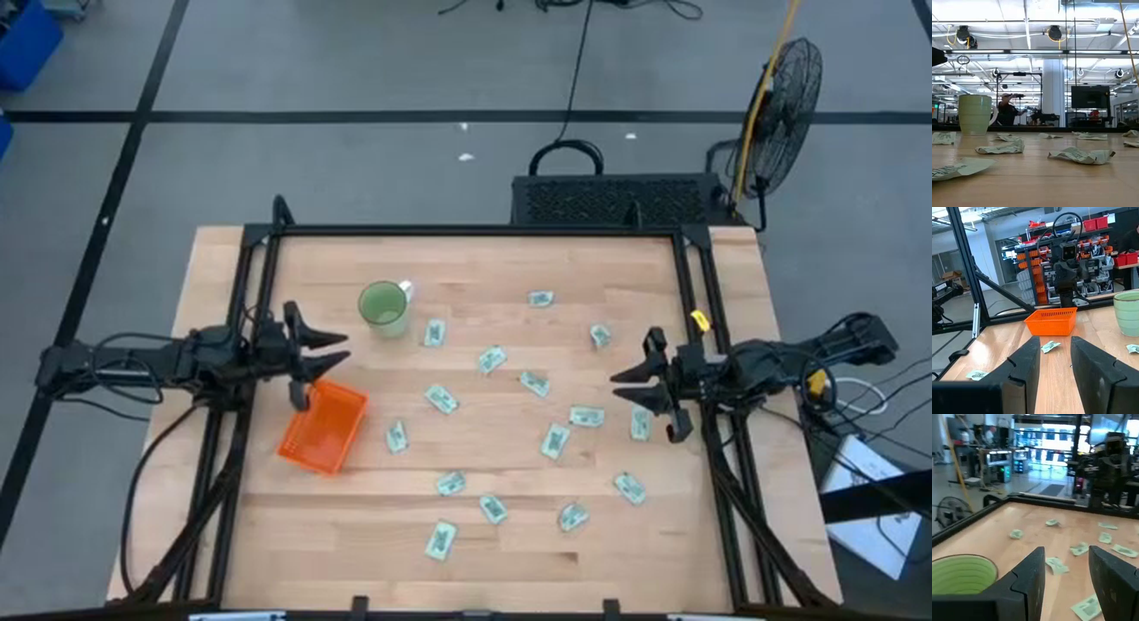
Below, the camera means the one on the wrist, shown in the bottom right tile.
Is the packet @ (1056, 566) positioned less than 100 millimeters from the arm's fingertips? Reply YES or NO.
NO.

